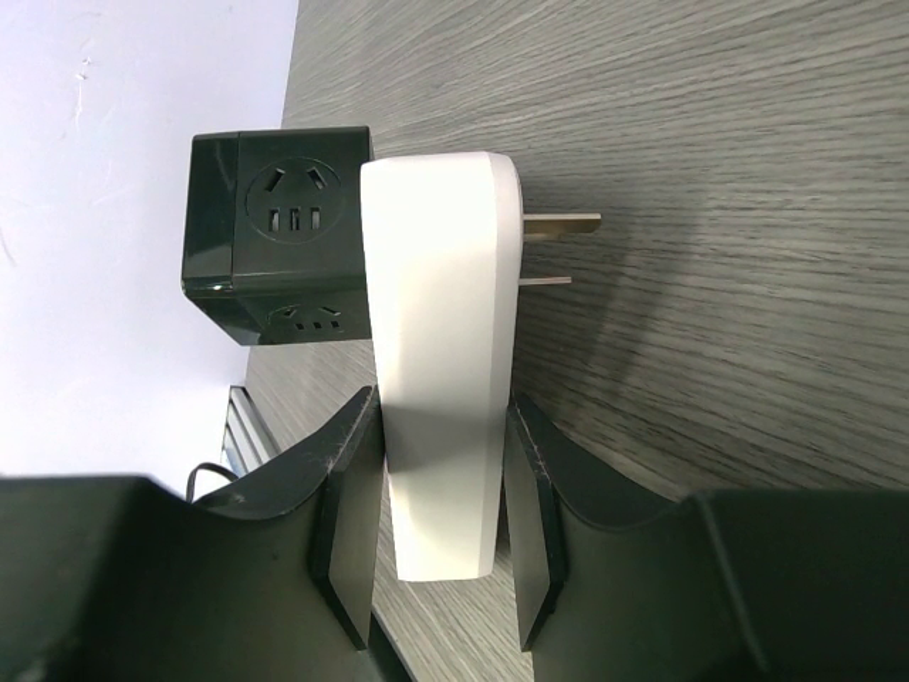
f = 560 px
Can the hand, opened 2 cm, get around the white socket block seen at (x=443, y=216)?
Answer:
No.
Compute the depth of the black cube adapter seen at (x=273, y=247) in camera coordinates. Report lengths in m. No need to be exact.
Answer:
Somewhere near 0.17 m.
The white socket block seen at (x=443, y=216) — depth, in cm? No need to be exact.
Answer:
It's about 11 cm away.
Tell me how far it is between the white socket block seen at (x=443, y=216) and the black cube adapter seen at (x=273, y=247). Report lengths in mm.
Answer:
84 mm
